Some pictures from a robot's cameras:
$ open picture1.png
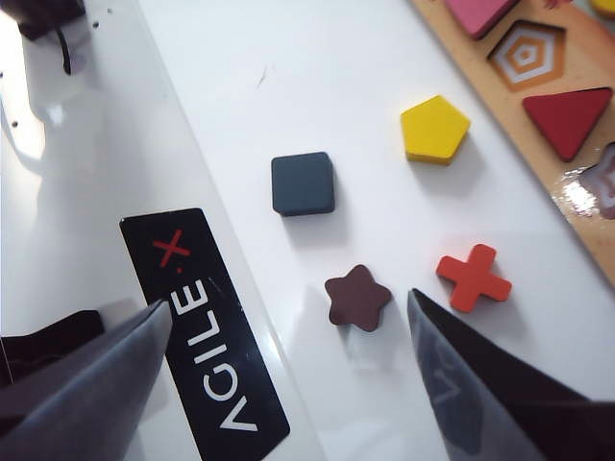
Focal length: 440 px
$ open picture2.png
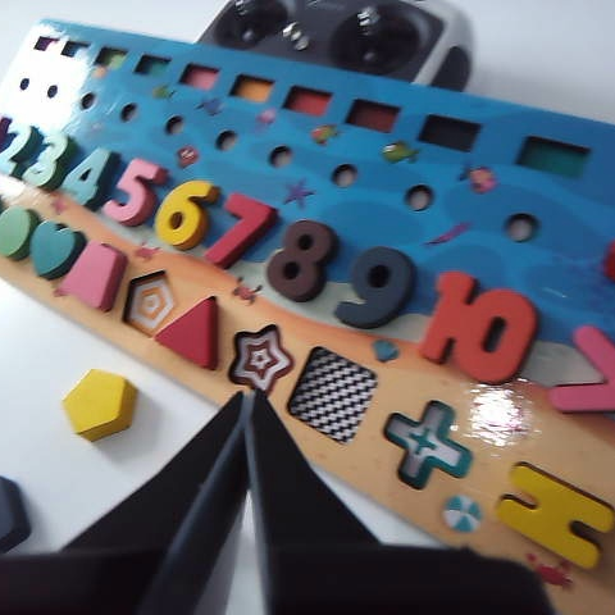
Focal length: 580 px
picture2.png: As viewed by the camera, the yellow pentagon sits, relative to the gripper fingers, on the left.
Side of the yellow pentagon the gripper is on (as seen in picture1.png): left
